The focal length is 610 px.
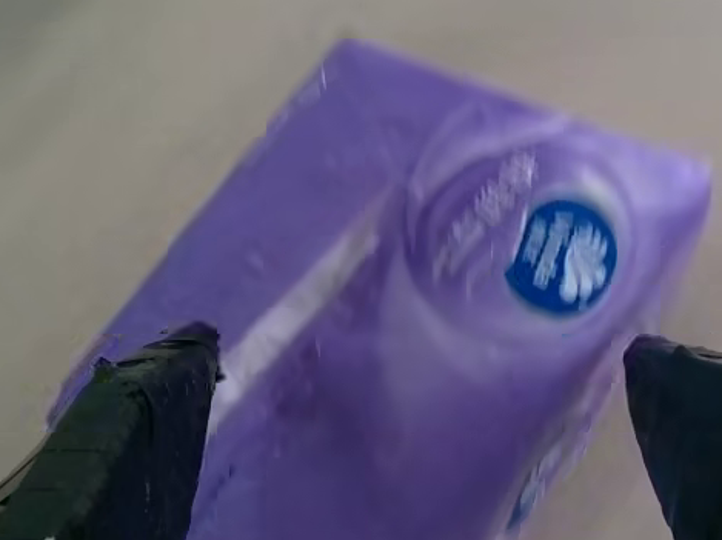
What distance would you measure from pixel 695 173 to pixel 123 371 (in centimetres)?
10.7

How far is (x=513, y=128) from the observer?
0.122m

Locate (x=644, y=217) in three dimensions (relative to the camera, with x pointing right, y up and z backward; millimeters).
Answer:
(52, 10, -113)

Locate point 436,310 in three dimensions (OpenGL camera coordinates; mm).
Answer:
(14, -8, -115)

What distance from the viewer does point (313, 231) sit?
5.27 inches

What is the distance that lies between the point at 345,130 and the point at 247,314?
0.049 metres

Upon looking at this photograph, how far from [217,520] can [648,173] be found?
104 millimetres

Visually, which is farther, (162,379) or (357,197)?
(357,197)

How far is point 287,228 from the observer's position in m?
0.138

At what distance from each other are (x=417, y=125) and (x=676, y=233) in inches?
2.23

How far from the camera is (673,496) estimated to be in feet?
0.273

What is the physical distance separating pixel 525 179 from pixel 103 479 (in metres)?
0.089

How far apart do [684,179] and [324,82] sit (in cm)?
8.6

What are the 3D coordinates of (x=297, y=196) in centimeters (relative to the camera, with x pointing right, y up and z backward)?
(-1.5, 1.7, -14.1)

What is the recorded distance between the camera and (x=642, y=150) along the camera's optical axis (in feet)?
0.380

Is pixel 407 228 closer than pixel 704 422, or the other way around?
pixel 704 422

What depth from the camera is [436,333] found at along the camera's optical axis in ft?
0.374

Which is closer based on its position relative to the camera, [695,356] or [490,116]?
[695,356]

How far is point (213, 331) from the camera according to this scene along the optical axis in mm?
105

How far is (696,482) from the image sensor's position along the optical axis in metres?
0.078

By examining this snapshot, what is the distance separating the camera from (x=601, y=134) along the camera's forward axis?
116mm
